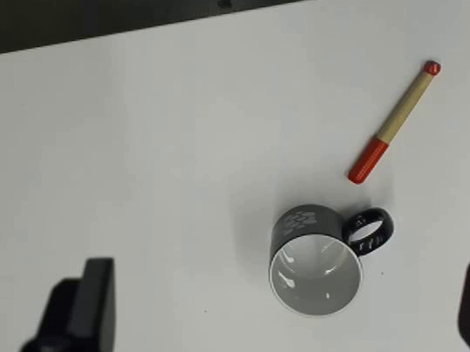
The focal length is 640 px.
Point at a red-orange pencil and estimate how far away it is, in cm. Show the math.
Pixel: (378, 144)
Opposite edges: (352, 181), (435, 62)
Size in the image = √((435 - 352)² + (181 - 62)²) = 145 px
Physical size ≈ 13.8 cm
Distance = focal length × physical size / size in the image = 640 × 13.8 / 145 = 60.9 cm
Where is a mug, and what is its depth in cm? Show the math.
Pixel: (316, 279)
Opposite edges: (327, 315), (333, 210)
Size in the image = √((333 - 327)² + (315 - 210)²) = 105 px
Physical size ≈ 10.9 cm
Distance = focal length × physical size / size in the image = 640 × 10.9 / 105 = 66.4 cm
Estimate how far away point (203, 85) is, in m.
0.67
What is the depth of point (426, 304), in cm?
68.5
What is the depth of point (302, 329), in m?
0.72
